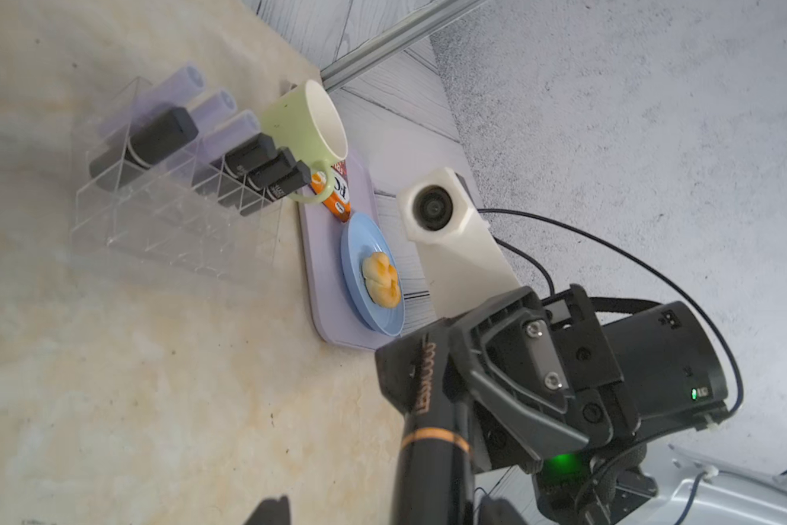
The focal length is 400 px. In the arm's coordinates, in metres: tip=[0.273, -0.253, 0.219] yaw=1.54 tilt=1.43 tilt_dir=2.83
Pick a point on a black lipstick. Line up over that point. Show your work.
Black lipstick: at (429, 477)
Where the gripper would land: (373, 508)
Error right in the picture ~ 0.001 m
Error up in the picture ~ 0.005 m
Picture right, in the arm's axes = (cos(yaw), sin(yaw)) = (cos(1.54), sin(1.54)) = (0.031, 1.000)
Picture up, in the arm's axes = (-sin(yaw), cos(yaw)) = (-1.000, 0.031)
Move = error right * picture right + error up * picture up = 0.001 * (0.031, 1.000) + 0.005 * (-1.000, 0.031) = (-0.005, 0.001) m
Target = tip + move = (0.273, -0.253) + (-0.005, 0.001) = (0.268, -0.252) m
Length of the move = sqrt((-0.005)**2 + 0.001**2) = 0.005 m
Lined up already (within 0.02 m)? 0.005 < 0.02, so yes
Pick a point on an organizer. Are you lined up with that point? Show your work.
Organizer: at (159, 226)
Where the gripper would land: (373, 508)
Error right in the picture ~ 0.000 m
Error up in the picture ~ 0.219 m
Picture right, in the arm's axes = (cos(yaw), sin(yaw)) = (cos(1.54), sin(1.54)) = (0.031, 1.000)
Picture up, in the arm's axes = (-sin(yaw), cos(yaw)) = (-1.000, 0.031)
Move = error right * picture right + error up * picture up = 0.000 * (0.031, 1.000) + 0.219 * (-1.000, 0.031) = (-0.219, 0.007) m
Target = tip + move = (0.273, -0.253) + (-0.219, 0.007) = (0.054, -0.246) m
Length of the move = sqrt((-0.219)**2 + 0.007**2) = 0.219 m
Lined up (within 0.02 m)? 0.219 >= 0.02, so no
